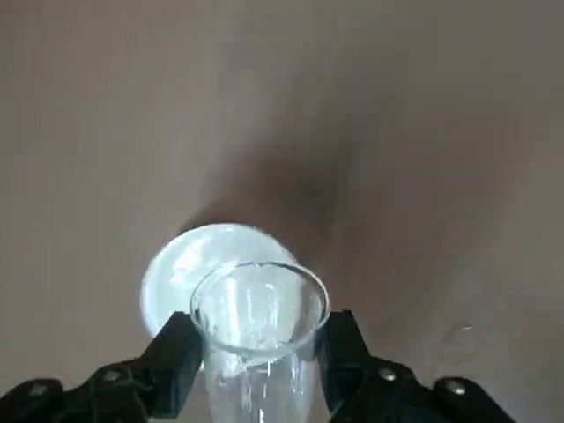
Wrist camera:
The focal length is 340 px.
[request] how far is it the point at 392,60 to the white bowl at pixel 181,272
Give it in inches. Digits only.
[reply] 9.2
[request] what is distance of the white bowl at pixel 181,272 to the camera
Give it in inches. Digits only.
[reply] 10.0
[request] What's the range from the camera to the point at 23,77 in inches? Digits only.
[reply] 9.8
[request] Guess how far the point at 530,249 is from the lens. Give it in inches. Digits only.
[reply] 12.5
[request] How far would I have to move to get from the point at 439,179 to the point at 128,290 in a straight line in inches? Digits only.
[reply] 11.2
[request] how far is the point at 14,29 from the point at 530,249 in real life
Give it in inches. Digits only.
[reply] 18.2
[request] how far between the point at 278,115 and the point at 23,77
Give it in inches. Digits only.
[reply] 7.5
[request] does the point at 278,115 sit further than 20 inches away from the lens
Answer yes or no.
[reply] no
